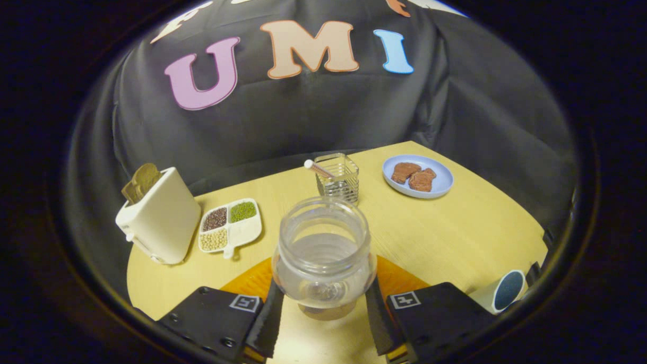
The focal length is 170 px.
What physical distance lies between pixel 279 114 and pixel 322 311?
0.624 metres

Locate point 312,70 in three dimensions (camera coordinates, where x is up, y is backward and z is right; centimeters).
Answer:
(44.6, -48.9, -4.1)

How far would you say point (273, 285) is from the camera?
0.090 metres

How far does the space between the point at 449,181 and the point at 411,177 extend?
0.372ft

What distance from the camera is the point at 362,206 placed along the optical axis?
1.189 feet

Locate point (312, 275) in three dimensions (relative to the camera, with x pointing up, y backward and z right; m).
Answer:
(-0.060, -0.085, -0.006)

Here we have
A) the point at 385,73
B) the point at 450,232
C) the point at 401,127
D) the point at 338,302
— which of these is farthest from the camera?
the point at 401,127

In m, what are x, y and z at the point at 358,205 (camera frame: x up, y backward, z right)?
(-0.057, -0.367, 0.075)

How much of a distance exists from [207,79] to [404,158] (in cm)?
73.1

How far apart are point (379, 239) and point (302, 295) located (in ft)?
0.760

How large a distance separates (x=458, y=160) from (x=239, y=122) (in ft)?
3.871

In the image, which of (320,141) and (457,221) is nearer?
(457,221)

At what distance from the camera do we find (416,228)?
0.290 m

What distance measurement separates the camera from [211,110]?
463mm

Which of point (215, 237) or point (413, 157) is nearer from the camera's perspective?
point (215, 237)

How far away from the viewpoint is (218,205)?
0.412 m

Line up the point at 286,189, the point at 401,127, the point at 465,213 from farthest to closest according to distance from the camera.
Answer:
1. the point at 401,127
2. the point at 286,189
3. the point at 465,213

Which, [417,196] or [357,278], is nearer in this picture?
[357,278]

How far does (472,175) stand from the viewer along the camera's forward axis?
15.85 inches

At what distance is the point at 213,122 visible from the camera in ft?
1.602

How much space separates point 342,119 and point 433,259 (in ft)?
1.960

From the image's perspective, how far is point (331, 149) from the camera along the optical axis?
0.686 metres

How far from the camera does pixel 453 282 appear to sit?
174 millimetres
